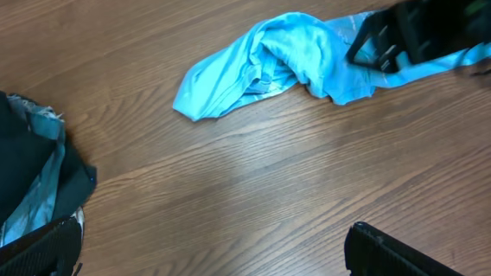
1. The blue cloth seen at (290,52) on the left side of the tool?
No.
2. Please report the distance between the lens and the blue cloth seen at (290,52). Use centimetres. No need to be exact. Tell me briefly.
About 43 cm from the camera.
